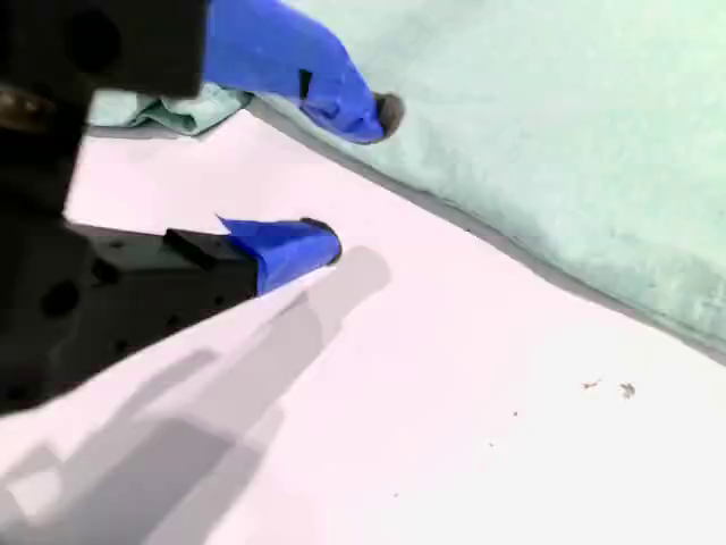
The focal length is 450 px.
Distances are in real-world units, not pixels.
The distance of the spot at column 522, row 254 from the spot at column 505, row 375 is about 0.031m.
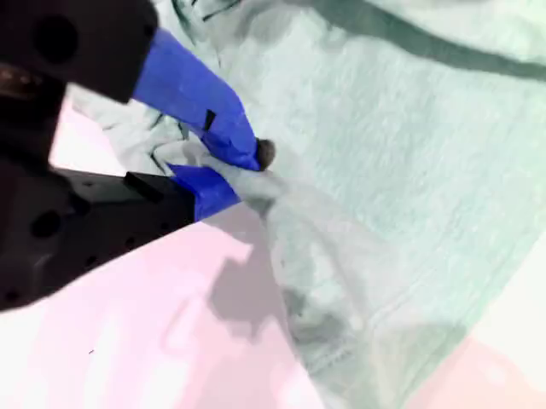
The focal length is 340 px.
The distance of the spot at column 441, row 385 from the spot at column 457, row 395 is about 0.004m.
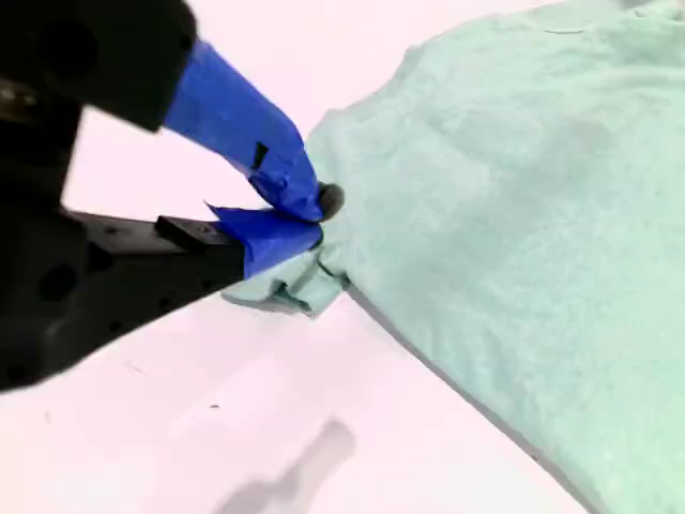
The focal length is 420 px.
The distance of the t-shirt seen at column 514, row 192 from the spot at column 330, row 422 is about 0.110m.
